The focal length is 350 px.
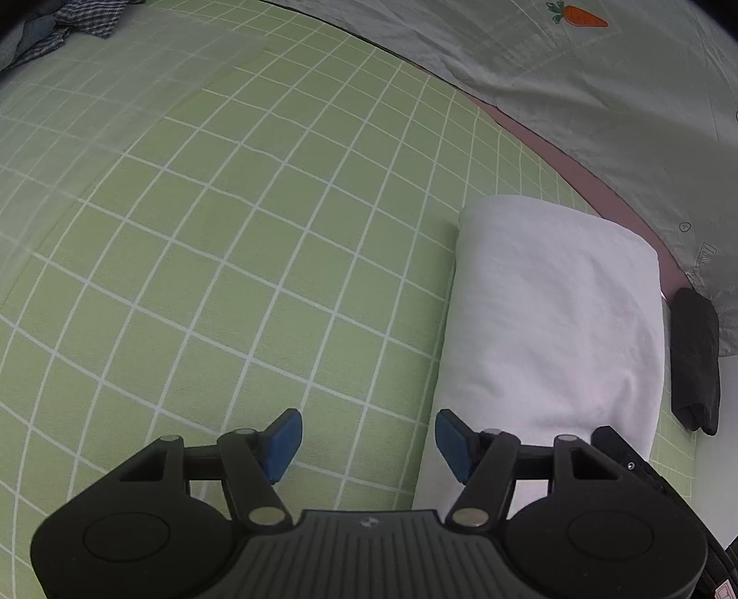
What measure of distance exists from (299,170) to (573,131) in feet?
1.36

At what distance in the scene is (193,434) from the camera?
0.16 meters

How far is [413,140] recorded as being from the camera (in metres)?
0.29

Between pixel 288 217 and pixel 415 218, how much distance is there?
0.10m

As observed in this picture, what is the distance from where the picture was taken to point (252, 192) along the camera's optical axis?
20.8 centimetres

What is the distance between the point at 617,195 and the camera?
0.43m

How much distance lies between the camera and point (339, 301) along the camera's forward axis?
0.708ft

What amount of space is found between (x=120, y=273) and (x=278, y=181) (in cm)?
12.3

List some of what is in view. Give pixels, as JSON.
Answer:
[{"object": "folded black cloth", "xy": [694, 360]}]

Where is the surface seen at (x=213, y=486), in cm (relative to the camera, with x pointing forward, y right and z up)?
(15.8, -8.3, -8.0)

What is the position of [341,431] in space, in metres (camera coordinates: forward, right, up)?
(0.194, -0.016, -0.055)

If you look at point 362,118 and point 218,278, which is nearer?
point 218,278

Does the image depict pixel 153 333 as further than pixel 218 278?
No

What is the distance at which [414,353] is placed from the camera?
23.1cm

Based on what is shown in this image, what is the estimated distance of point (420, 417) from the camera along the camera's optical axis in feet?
0.72

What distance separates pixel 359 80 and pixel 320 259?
233 mm

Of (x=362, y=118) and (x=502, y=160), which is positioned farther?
(x=502, y=160)

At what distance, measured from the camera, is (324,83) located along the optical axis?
0.27m
